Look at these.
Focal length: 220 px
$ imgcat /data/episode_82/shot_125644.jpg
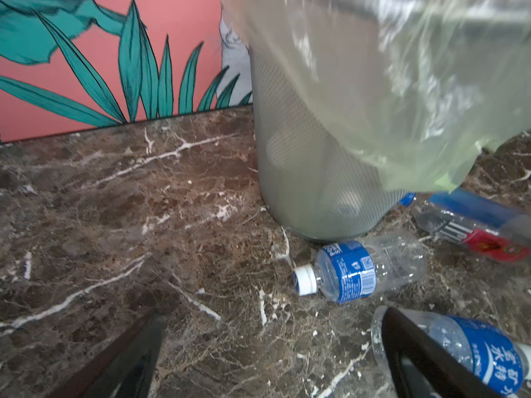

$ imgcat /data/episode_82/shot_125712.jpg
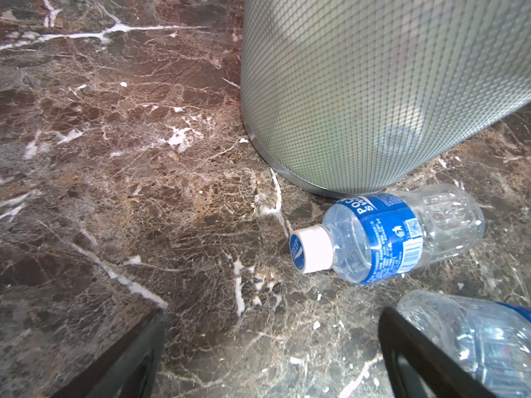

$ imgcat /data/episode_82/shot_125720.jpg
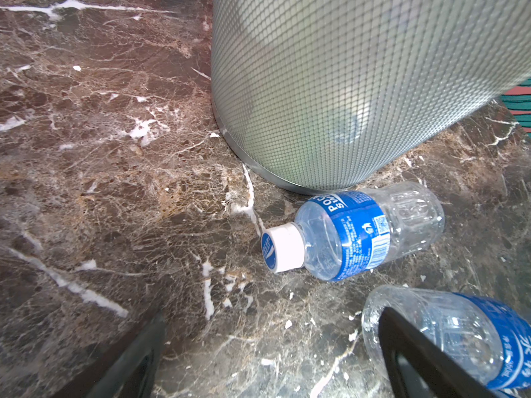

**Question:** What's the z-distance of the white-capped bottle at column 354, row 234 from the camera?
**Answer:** About 0.155 meters.

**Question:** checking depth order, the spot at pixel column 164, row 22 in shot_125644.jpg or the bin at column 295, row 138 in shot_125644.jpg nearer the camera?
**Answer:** The bin at column 295, row 138 in shot_125644.jpg.

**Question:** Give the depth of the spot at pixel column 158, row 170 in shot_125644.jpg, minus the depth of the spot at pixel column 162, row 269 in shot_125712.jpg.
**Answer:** 0.225 meters.

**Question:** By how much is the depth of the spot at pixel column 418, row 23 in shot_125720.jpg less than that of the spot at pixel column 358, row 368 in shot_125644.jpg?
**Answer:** 0.173 meters.

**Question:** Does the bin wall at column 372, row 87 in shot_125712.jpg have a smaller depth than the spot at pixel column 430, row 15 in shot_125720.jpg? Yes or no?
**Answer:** No.

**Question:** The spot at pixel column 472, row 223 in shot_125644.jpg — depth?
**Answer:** About 0.295 meters.

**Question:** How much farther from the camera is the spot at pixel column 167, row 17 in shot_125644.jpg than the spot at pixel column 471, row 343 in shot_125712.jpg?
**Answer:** 0.238 meters.

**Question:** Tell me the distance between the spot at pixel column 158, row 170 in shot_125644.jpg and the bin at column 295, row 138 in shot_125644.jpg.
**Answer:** About 0.299 meters.

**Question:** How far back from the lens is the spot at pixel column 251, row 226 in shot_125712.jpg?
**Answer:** About 0.205 meters.

